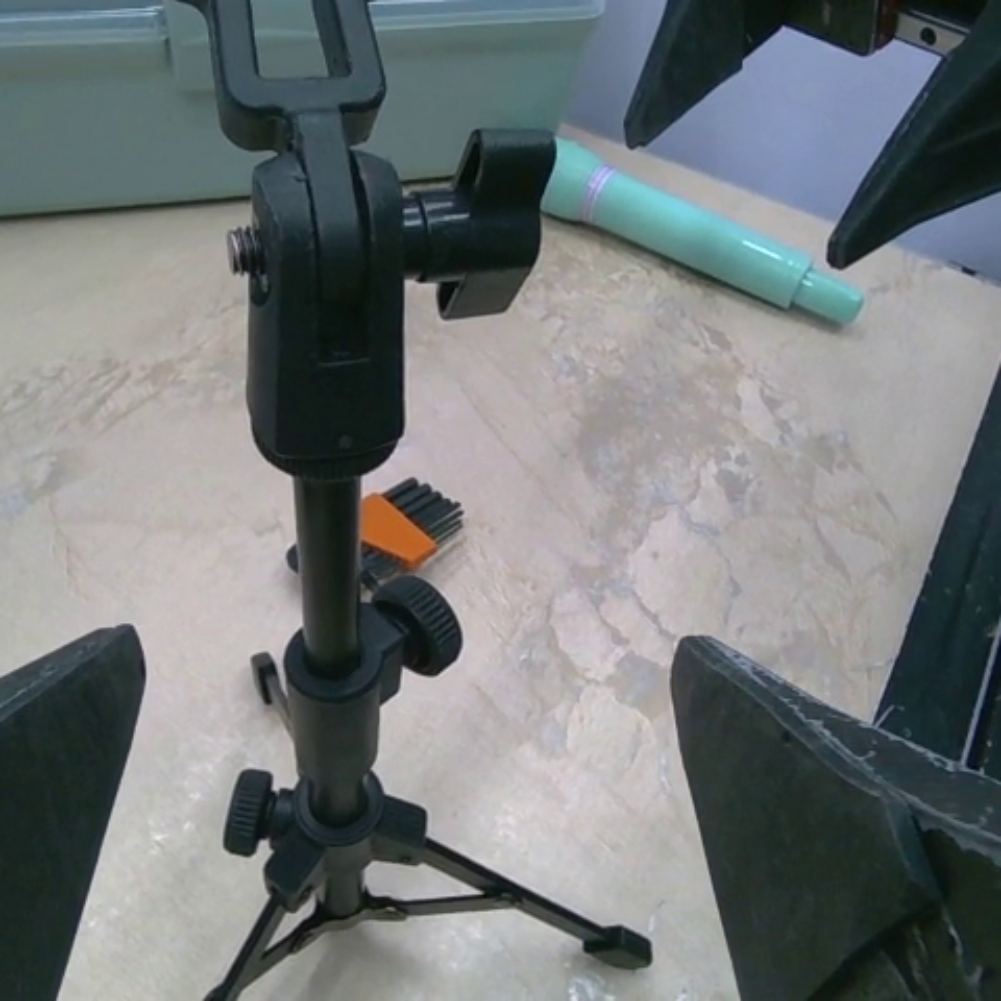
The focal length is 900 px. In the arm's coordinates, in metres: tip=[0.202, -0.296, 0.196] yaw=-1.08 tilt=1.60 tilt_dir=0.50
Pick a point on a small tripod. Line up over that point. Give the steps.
Small tripod: at (343, 238)
Going straight down, the gripper lands at: (405, 653)
Gap right in the image ~ -0.008 m
Gap up in the image ~ 0.004 m
Image right, in the arm's axes = (cos(yaw), sin(yaw)) = (cos(-1.08), sin(-1.08)) = (0.471, -0.882)
Image up, in the arm's axes = (-sin(yaw), cos(yaw)) = (0.882, 0.471)
Move = gap right * image right + gap up * image up = -0.008 * (0.471, -0.882) + 0.004 * (0.882, 0.471) = (0.000, 0.009) m
Goal = tip + move = (0.202, -0.296) + (0.000, 0.009) = (0.202, -0.287) m
Length of the move = sqrt(0.000**2 + 0.009**2) = 0.009 m
Lined up before the move (within 0.02 m)? 0.009 < 0.02, so yes
